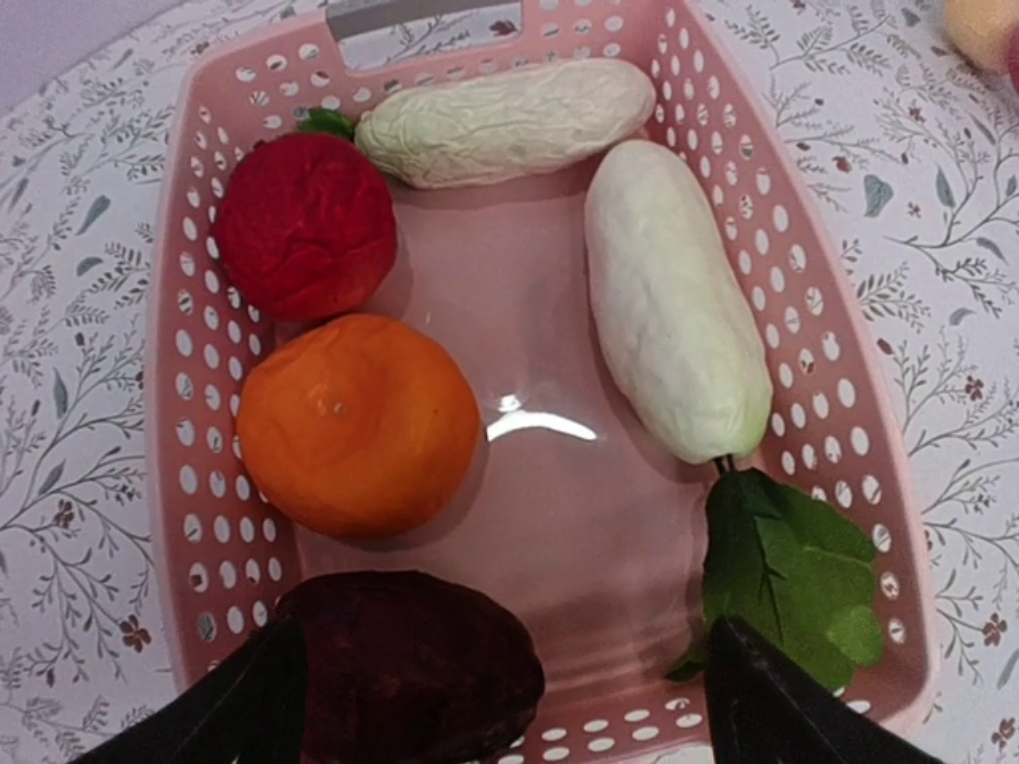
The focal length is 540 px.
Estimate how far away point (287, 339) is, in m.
0.223
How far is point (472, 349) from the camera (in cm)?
21.9
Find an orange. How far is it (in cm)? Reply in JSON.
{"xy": [359, 422], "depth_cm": 15.7}
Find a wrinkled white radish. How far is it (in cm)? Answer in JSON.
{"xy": [677, 333], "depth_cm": 16.4}
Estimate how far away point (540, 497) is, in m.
0.202
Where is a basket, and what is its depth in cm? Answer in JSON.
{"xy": [581, 532], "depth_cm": 19.7}
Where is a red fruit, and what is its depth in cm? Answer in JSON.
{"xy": [306, 222], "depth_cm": 16.6}
